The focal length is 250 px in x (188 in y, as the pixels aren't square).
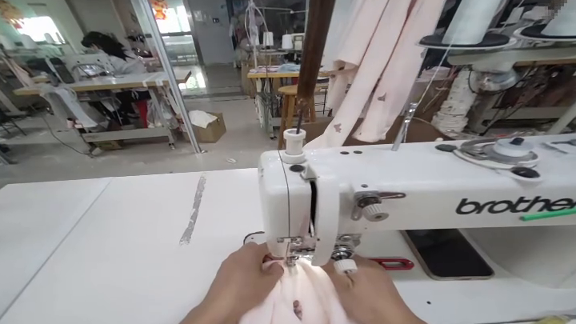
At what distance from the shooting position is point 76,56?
6.093 feet

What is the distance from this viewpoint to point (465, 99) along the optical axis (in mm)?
2416

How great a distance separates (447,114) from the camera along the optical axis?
2.456 m

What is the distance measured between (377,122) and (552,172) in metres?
0.738

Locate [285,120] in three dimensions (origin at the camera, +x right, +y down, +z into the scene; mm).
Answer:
(-30, -404, 1981)

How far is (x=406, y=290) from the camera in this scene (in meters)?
0.290

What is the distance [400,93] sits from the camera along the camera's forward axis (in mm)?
868

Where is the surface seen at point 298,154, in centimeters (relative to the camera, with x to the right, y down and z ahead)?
(0.7, -0.6, 19.6)

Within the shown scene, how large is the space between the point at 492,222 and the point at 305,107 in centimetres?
18.2

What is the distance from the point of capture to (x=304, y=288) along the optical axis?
27.9cm

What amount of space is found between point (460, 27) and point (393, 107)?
495 millimetres

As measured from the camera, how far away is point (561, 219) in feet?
0.666

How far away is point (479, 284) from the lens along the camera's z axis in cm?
29.5

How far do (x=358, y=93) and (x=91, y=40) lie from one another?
2.387 m

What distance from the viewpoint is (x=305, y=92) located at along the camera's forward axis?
163 millimetres

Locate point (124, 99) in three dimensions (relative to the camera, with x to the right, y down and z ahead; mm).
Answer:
(-1866, -933, 2857)
